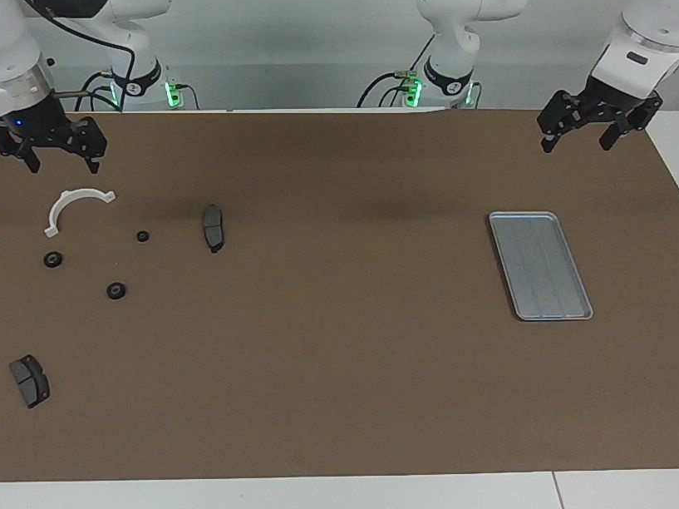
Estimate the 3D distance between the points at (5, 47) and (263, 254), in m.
0.577
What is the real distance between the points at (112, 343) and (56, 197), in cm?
36.2
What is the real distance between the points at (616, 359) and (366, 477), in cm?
49.4
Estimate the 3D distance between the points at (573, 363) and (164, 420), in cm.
70.3
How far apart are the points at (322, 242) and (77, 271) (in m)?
0.476
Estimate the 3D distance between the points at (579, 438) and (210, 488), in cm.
59.0
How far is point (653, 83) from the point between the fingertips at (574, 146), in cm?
20.7
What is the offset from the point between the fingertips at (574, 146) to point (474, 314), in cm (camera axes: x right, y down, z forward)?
-8.5, 28.8, 18.4
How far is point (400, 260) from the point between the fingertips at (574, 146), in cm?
38.0
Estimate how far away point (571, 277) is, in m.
0.987
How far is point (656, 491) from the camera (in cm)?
78.1
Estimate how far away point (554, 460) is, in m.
0.798
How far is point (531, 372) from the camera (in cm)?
88.1
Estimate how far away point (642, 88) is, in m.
0.561
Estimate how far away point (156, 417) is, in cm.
82.6
